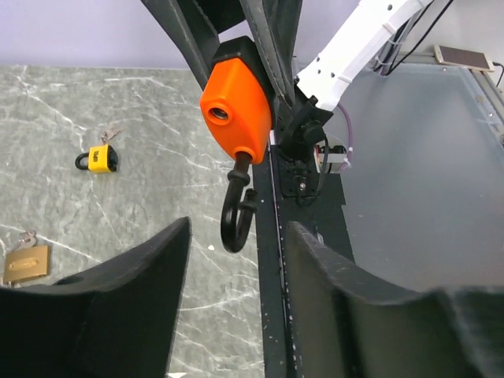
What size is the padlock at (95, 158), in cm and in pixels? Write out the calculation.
Actual size ≈ 7.5 cm
Edge pixels: (74, 160), (118, 157)
Apparent size = sqrt((118 - 74)^2 + (160 - 157)^2) = 44 px
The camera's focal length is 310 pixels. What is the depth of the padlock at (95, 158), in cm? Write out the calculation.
Depth = focal length * actual size / apparent size = 310 * 7.5 / 44 = 52.8 cm
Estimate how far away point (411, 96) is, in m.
0.711
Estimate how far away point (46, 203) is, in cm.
50.4
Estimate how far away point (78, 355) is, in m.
0.062
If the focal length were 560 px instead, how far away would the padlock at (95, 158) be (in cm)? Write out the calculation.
Depth = focal length * actual size / apparent size = 560 * 7.5 / 44 = 95.5 cm
